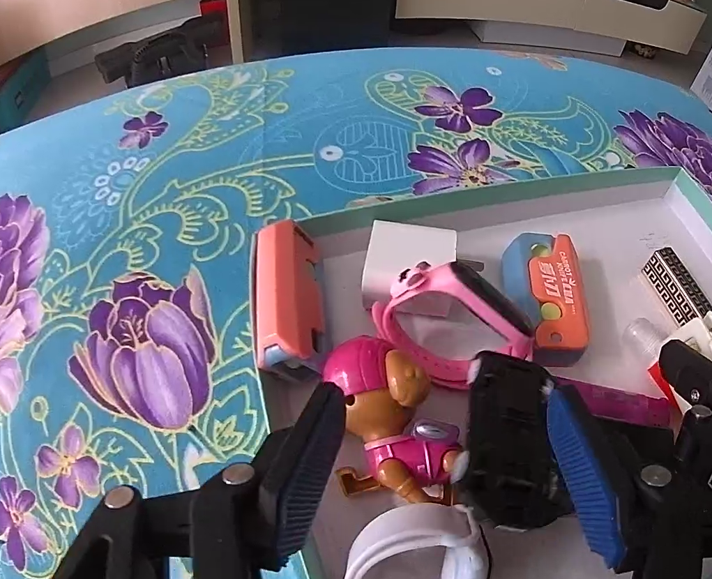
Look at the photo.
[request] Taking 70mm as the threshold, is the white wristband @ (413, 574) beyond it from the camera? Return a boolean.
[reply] True
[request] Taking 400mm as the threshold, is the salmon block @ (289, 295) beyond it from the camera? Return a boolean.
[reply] False
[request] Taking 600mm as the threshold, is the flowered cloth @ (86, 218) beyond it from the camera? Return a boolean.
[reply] False
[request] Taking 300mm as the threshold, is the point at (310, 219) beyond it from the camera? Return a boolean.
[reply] False
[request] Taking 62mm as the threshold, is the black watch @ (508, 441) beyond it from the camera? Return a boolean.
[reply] True
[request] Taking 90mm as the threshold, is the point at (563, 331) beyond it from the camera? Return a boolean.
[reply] True
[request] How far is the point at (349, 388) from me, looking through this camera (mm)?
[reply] 155mm
